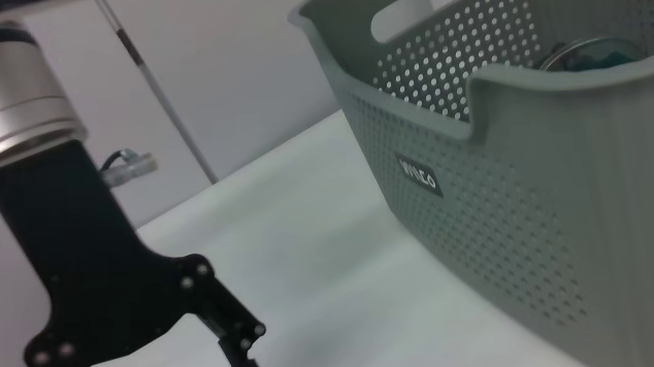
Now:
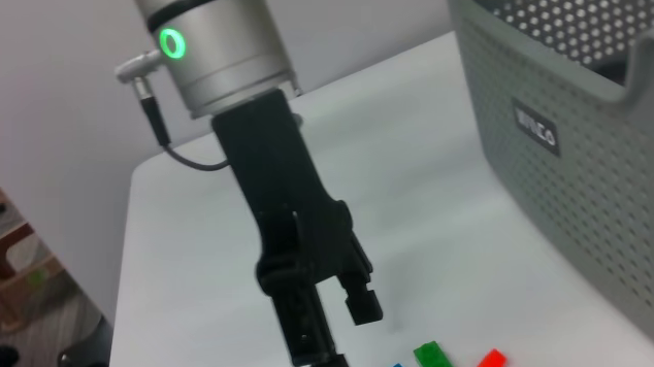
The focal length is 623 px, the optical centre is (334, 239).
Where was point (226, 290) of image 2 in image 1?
out of view
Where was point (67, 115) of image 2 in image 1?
out of view
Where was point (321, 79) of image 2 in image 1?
[234, 165]
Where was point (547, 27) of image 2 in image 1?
[423, 87]
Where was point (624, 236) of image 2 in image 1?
[510, 257]
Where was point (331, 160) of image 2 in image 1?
[252, 237]
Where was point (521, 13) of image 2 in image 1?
[398, 79]
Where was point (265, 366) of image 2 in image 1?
out of view
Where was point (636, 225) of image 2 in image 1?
[516, 245]
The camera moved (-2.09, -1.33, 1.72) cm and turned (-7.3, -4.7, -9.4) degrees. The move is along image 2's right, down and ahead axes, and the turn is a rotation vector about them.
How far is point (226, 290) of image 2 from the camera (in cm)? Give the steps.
Same point in image 1: out of view, so can't triangulate
Depth by eye ≈ 52.1 cm
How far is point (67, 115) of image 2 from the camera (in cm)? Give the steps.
Same point in image 1: out of view, so can't triangulate
Depth by eye ≈ 73.5 cm
